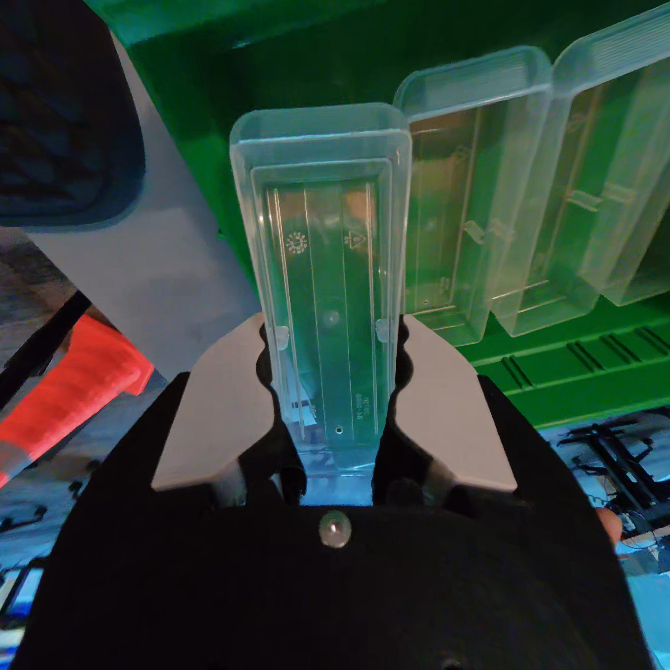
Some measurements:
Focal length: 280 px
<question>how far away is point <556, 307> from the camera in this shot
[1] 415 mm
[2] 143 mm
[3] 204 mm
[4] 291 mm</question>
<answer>[3] 204 mm</answer>
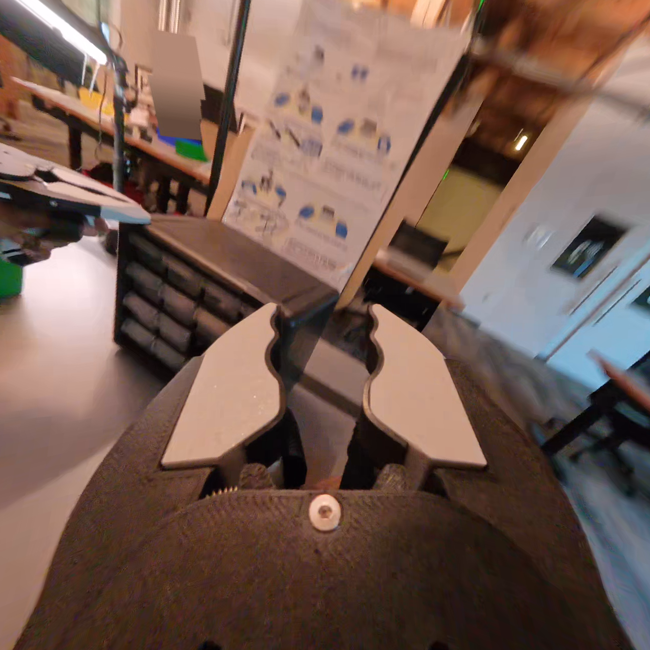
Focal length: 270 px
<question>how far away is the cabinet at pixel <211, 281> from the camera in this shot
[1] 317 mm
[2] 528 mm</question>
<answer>[1] 317 mm</answer>
